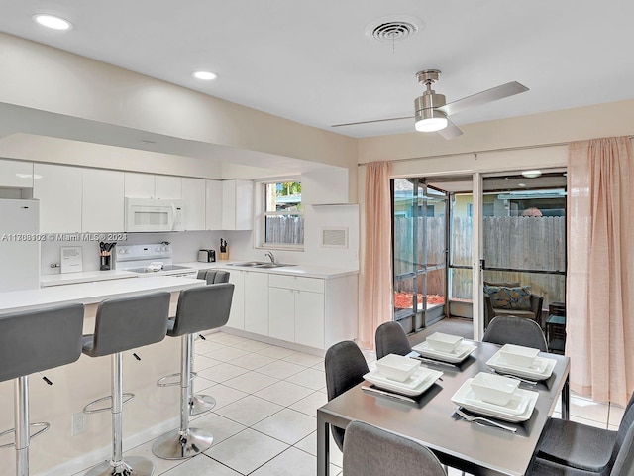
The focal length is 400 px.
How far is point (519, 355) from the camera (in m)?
2.127
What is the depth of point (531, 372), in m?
2.076
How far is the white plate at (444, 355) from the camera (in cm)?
232.6
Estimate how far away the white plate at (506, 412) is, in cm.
162.2
